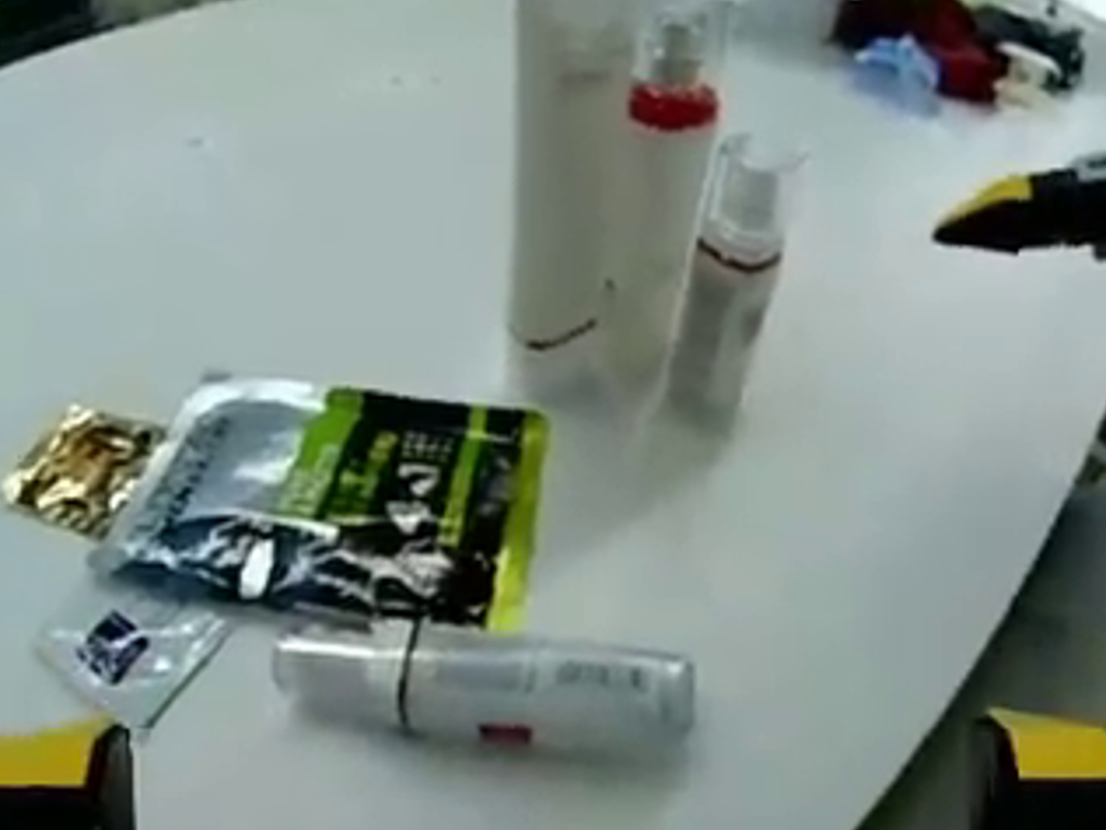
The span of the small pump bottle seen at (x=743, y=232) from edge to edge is 3.4 centimetres.
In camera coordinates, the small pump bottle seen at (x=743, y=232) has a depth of 25.8 centimetres.
